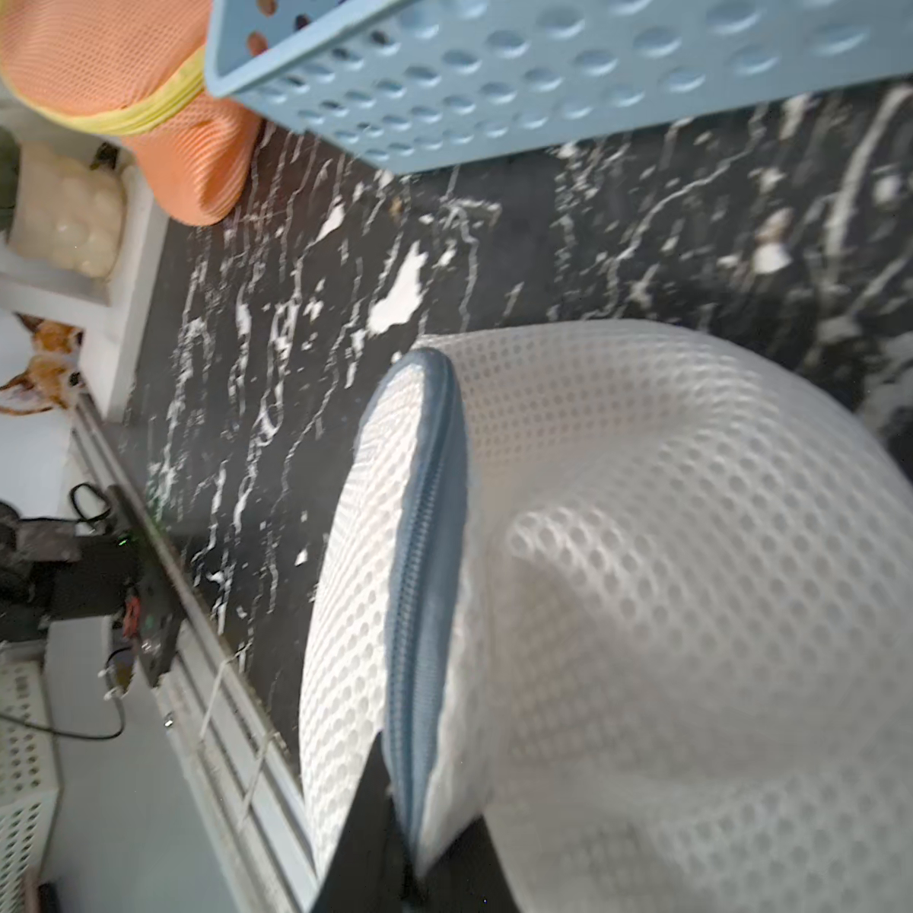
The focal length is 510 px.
What distance along the pointing axis separates the jaws from the basket near (431, 84)?
11.5 cm
Distance and direction, both horizontal and vertical, from the gripper's aim to the basket near (431, 84)?
Right: 0.2 cm; up: 11.3 cm
